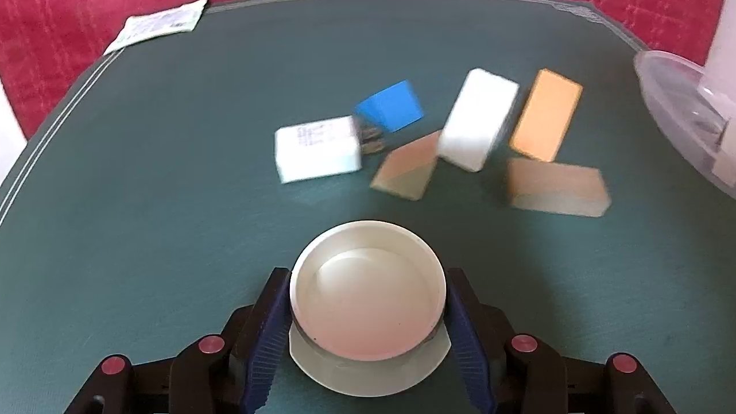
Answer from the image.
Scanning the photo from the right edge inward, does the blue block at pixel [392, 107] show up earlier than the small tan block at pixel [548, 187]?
no
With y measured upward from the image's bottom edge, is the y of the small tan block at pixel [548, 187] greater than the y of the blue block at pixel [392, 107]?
no
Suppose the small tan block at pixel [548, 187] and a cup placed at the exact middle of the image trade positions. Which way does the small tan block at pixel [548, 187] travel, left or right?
left
